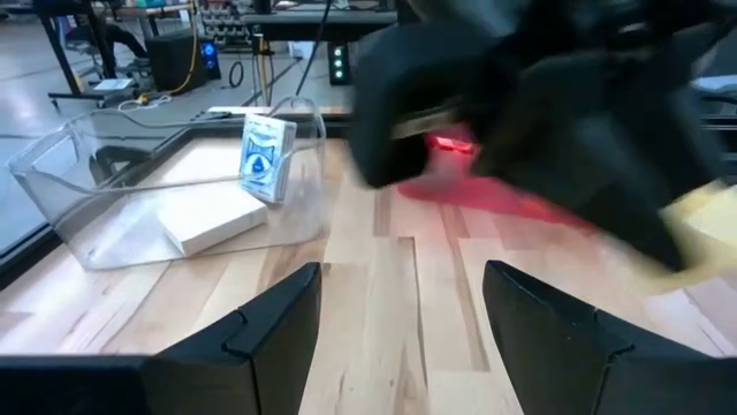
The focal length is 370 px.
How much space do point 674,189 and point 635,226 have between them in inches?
0.62

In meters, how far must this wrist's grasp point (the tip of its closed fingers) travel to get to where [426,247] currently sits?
0.262

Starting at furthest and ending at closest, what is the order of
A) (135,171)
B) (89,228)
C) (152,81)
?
(152,81) > (135,171) > (89,228)

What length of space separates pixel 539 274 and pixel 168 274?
1.087 ft

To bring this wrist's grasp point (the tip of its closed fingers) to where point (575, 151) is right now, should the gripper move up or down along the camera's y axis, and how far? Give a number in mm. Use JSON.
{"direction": "up", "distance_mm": 38}

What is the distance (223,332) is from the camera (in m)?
0.065

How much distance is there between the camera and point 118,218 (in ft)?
1.067

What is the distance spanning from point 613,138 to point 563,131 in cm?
1.4

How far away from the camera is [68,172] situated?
14.13 inches

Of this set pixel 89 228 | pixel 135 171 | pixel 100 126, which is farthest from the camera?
pixel 135 171

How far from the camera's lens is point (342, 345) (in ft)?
0.871

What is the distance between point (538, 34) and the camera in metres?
0.103

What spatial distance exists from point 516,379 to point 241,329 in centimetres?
6.4

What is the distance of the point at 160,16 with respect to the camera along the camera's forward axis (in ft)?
14.213

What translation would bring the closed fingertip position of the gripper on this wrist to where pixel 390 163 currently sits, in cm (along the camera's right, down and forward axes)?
(-0.3, -3.6, 2.3)

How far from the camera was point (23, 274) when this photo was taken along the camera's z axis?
0.335 m

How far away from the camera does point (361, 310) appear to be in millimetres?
294

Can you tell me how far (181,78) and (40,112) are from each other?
1270mm

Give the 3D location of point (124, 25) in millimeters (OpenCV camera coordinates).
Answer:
(-2770, -2077, 4141)

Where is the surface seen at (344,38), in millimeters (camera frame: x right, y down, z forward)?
(-76, -488, 1051)

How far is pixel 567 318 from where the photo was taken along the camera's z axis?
0.070 metres

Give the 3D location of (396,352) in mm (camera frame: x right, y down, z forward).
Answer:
(17, 98, 260)

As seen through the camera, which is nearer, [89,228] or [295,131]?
[89,228]

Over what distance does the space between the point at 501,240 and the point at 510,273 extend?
0.973 feet

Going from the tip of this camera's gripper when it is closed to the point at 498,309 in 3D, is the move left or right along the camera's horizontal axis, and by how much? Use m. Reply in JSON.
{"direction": "right", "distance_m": 0.022}

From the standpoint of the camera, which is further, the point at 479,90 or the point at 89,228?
the point at 89,228

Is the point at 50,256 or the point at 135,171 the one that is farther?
the point at 135,171
